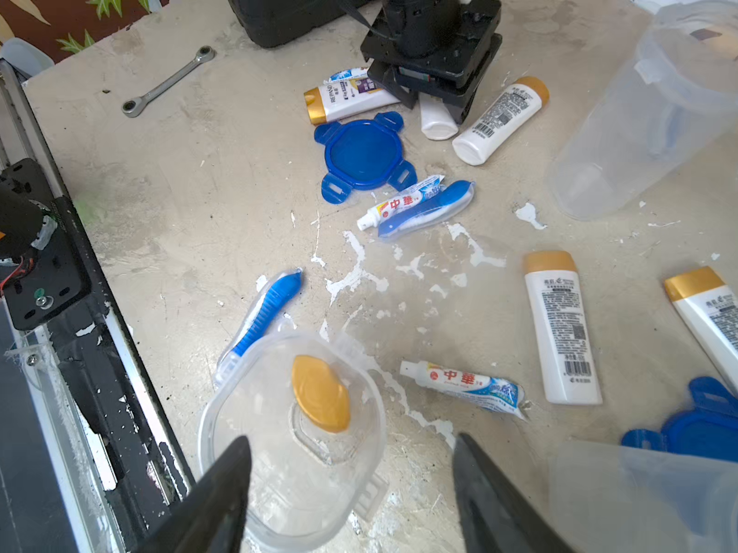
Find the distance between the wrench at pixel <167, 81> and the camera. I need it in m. roughly 0.390 meters
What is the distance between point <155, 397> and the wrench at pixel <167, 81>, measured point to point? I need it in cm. roughly 36.8 centimeters
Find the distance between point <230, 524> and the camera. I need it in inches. roughly 3.1 inches
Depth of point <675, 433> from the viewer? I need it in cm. roughly 25.1 centimeters
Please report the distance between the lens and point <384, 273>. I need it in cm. roughly 30.4 centimeters
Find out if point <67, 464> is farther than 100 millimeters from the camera yep
